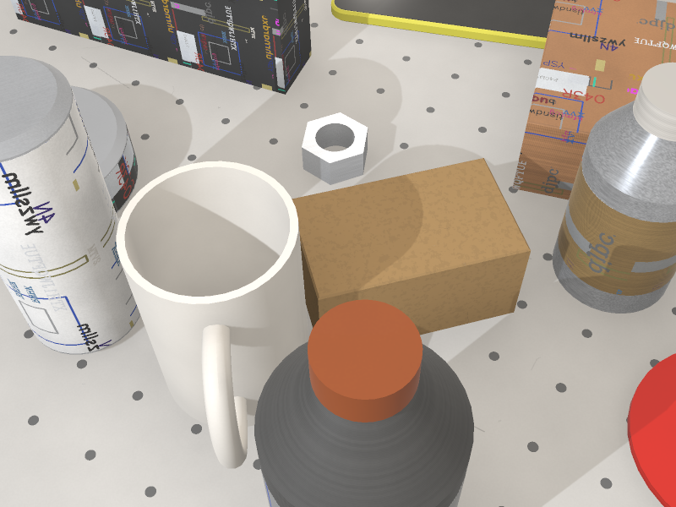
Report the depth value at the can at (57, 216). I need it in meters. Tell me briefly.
0.311 m, roughly.

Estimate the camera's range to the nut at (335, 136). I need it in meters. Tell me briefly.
The nut at (335, 136) sits about 0.456 m away.

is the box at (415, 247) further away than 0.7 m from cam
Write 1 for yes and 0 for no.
0

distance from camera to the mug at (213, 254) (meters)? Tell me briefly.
The camera is 0.366 m from the mug at (213, 254).

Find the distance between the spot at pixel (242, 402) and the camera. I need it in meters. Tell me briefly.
I'd estimate 0.341 m.

